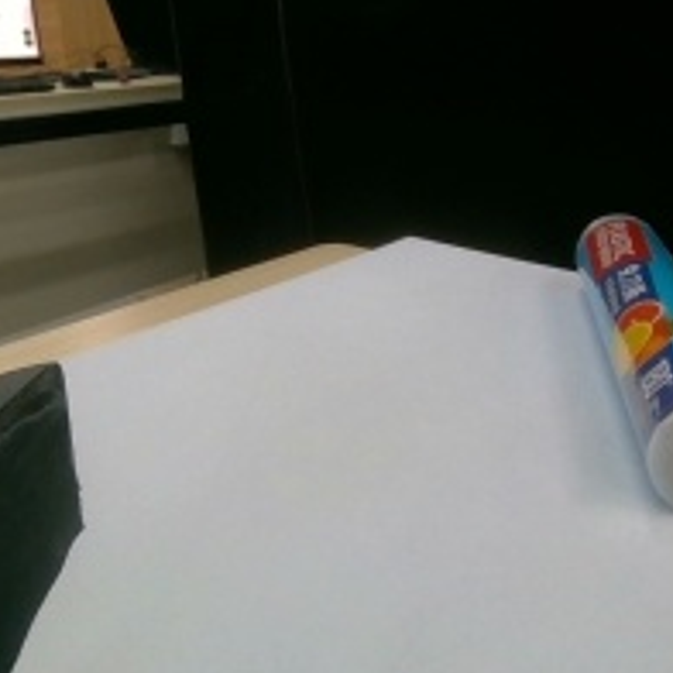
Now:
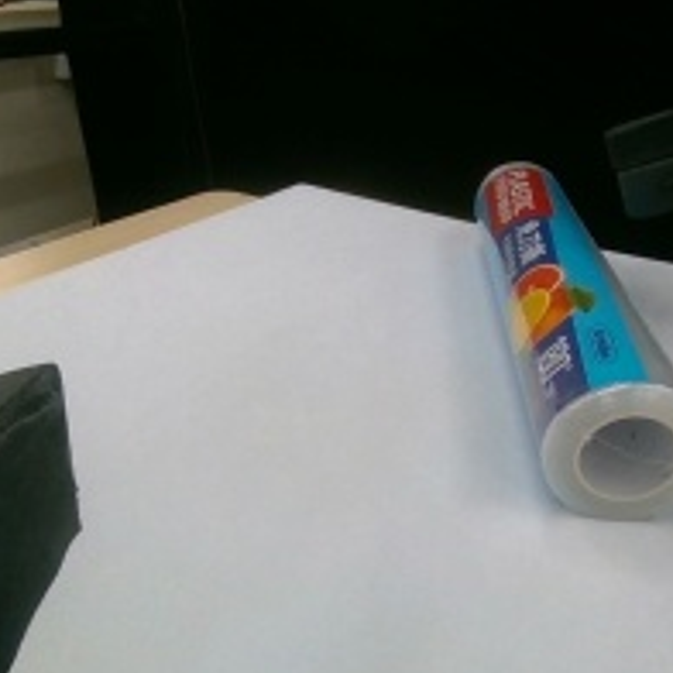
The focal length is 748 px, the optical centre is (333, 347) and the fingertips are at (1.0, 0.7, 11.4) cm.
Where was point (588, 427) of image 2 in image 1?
out of view
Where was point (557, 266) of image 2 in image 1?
[658, 301]
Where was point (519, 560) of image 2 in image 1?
[622, 555]
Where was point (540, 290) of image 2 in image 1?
[643, 322]
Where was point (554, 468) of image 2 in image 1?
[659, 473]
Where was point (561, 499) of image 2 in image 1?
[667, 501]
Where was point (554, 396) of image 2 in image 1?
[658, 408]
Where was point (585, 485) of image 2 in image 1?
out of view
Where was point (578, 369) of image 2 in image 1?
out of view
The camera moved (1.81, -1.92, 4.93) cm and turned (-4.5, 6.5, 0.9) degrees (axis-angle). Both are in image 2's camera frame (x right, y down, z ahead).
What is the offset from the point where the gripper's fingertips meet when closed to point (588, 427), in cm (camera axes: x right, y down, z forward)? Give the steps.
Match in image 1: out of view, so can't triangulate
Estimated depth ≈ 25.9 cm
Right of the camera = (x - centre x) * depth / focal length = (588 - 333) * 25.9 / 748 = 8.8 cm
Down from the camera = (y - centre y) * depth / focal length = (427 - 347) * 25.9 / 748 = 2.8 cm
Offset = (right, down, depth) - fingertips = (8.8, 2.8, 25.9) - (1.0, 0.7, 11.4) = (7.8, 2.1, 14.5) cm
Would closing now pinch that exact spot? no
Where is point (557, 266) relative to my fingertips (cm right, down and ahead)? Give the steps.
Match in image 1: (658, 301)
Lens distortion: small
Corrected for the turn = (658, 301) rotated by (4.5, -6.5, -0.9) degrees = (562, 240)
Shift in y = 240 - 266 = -26 px
Pixels from centre = 240 - 347 = -107 px
Depth = (focal length * move down - pixels from centre * move ahead) / shift = (748 * (-1.92) - (-107) * 4.93) / (-26) = (-1436.16 - (-527.51)) / (-26) = -908.65 / (-26) = 34.9 cm
Right of the camera = (x - centre x) * depth / focal length = (557 - 333) * 34.9 / 748 = 10.5 cm
Down from the camera = (y - centre y) * depth / focal length = (266 - 347) * 34.9 / 748 = -3.8 cm
Offset = (right, down, depth) - fingertips = (10.5, -3.8, 34.9) - (1.0, 0.7, 11.4) = (9.5, -4.5, 23.5) cm
Would closing now pinch that exact spot? no
